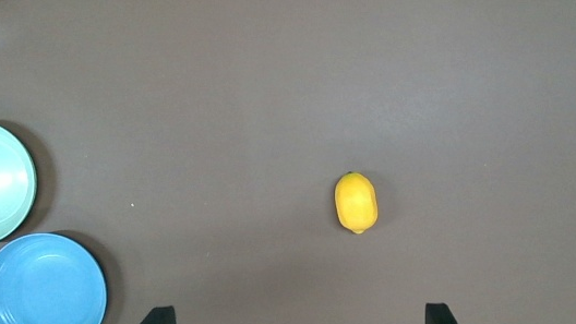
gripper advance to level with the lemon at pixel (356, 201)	0.44 metres
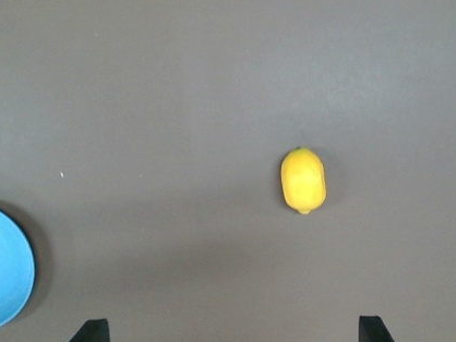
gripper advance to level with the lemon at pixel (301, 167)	0.40 metres
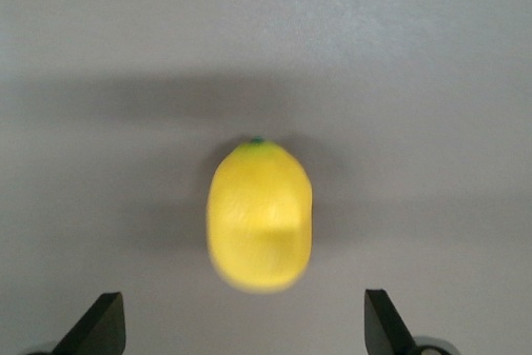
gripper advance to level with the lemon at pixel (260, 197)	0.05 metres
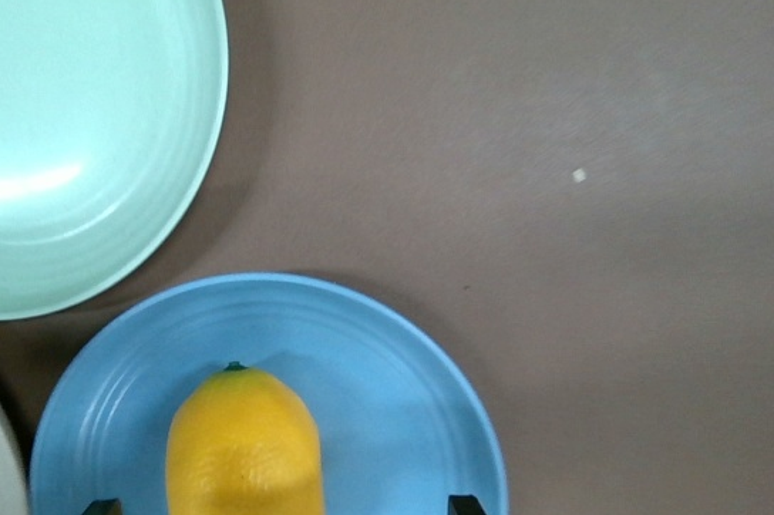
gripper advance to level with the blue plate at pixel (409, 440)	0.07 metres
